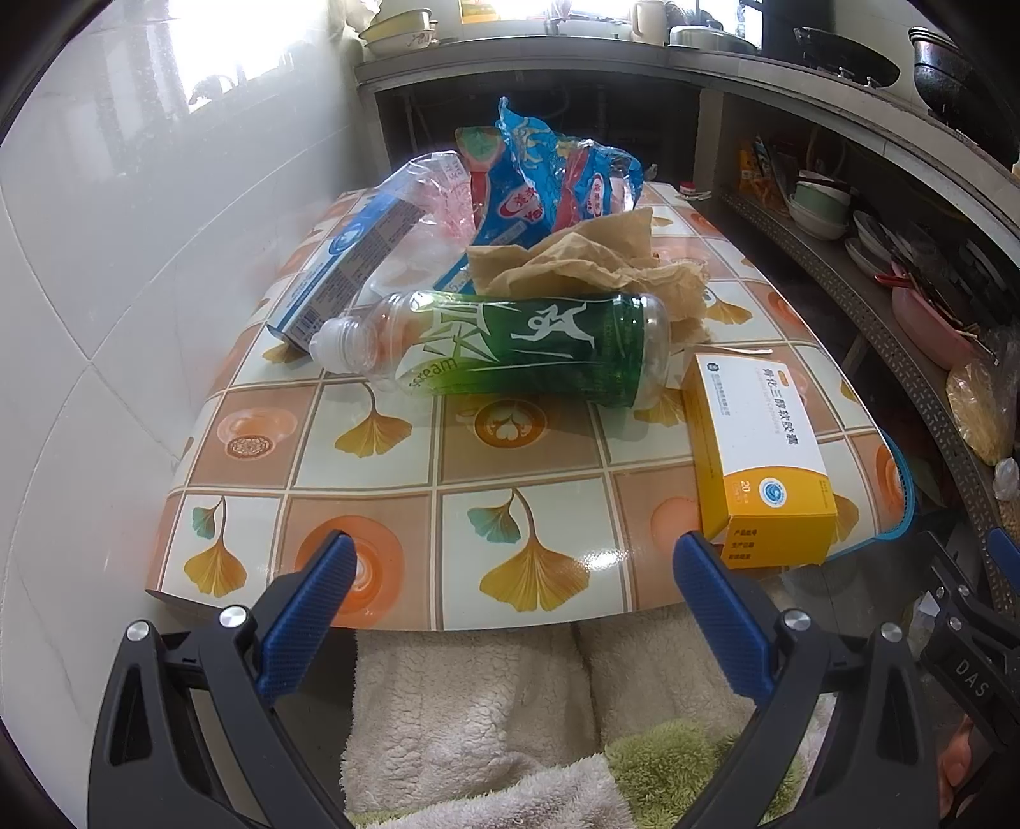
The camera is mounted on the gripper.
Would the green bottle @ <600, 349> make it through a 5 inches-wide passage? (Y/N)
Y
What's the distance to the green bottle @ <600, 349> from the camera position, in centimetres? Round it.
20 centimetres
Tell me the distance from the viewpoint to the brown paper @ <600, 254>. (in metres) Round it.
0.22 metres
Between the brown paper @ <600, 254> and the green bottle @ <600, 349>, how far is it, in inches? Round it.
3 inches
